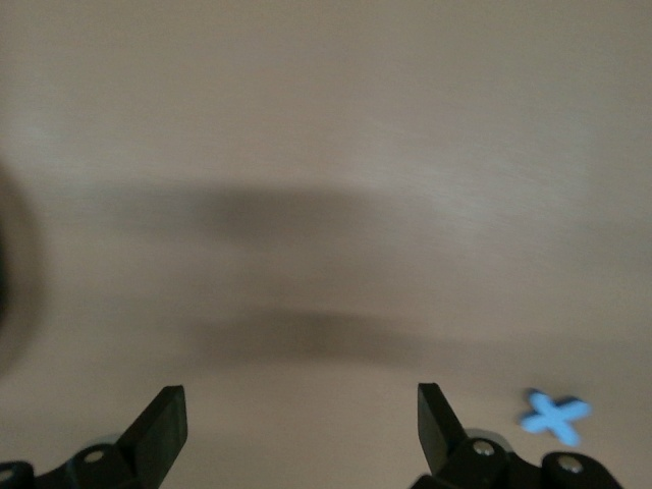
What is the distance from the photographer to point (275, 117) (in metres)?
0.233

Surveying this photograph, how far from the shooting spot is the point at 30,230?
256mm

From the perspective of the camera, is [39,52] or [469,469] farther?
[39,52]

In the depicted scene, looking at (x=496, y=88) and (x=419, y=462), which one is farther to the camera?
(x=419, y=462)

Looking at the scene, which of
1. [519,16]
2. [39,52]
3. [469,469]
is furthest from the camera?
[39,52]

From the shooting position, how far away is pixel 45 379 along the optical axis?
0.876 feet

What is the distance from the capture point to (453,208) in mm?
231

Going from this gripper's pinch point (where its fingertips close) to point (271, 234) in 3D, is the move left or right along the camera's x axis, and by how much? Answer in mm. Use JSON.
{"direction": "left", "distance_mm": 24}

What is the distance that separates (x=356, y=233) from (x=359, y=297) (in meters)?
0.039

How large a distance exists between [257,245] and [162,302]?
74 millimetres

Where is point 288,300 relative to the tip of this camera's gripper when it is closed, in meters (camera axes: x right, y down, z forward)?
(-0.014, -0.026, 0.082)

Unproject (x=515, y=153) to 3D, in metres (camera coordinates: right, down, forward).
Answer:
(0.107, -0.053, 0.224)

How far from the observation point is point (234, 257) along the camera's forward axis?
245mm

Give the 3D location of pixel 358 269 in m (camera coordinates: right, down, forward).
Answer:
(0.018, 0.014, 0.240)

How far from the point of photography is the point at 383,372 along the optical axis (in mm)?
246

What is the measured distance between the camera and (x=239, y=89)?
23.3cm

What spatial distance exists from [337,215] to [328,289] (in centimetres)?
4.6

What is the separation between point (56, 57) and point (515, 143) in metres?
0.281

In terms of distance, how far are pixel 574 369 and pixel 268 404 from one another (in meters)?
0.190

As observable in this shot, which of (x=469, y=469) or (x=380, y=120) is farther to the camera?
(x=380, y=120)

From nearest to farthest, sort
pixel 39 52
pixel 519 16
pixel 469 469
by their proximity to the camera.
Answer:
pixel 469 469 < pixel 519 16 < pixel 39 52

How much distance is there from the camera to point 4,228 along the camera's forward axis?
0.842ft

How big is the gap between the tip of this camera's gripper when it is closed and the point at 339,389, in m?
0.093

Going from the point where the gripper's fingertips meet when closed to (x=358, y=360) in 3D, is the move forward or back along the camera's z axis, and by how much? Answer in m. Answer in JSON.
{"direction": "forward", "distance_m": 0.082}

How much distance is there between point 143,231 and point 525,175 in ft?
0.766

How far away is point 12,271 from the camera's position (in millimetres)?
260

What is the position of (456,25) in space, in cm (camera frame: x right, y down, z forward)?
(7.2, -12.3, 21.9)
